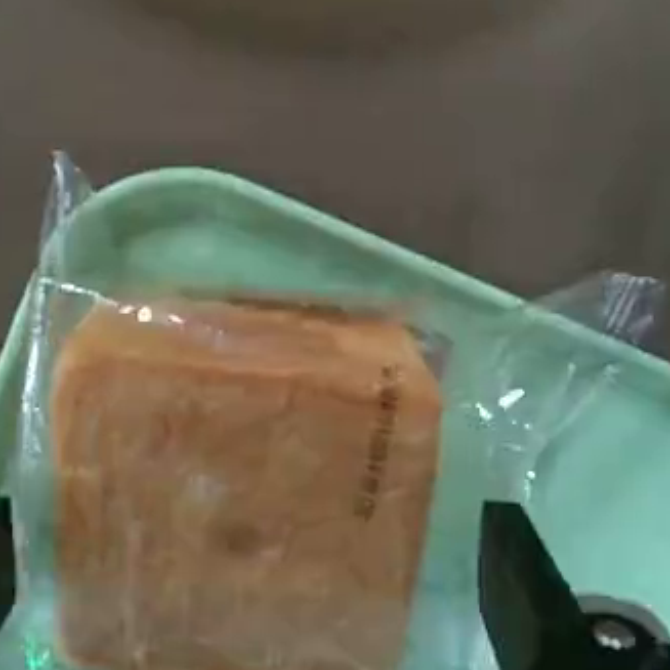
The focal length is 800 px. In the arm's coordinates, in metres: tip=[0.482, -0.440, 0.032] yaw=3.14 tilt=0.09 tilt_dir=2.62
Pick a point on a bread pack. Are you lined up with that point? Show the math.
Bread pack: at (230, 500)
Spot straight below the gripper: (252, 512)
Gap right in the image ≈ -0.004 m
Gap up in the image ≈ 0.008 m
Image right, in the arm's axes = (cos(yaw), sin(yaw)) = (cos(3.14), sin(3.14)) = (-1.000, 0.002)
Image up, in the arm's axes = (-sin(yaw), cos(yaw)) = (-0.002, -1.000)
Move = gap right × image right + gap up × image up = -0.004 × (-1.000, 0.002) + 0.008 × (-0.002, -1.000) = (0.004, -0.008) m
New position = tip + move = (0.482, -0.440) + (0.004, -0.008) = (0.486, -0.448) m
Distance to move = √(0.004² + (-0.008)²) = 0.009 m
Lined up (within 0.02 m)? 0.009 < 0.02, so yes
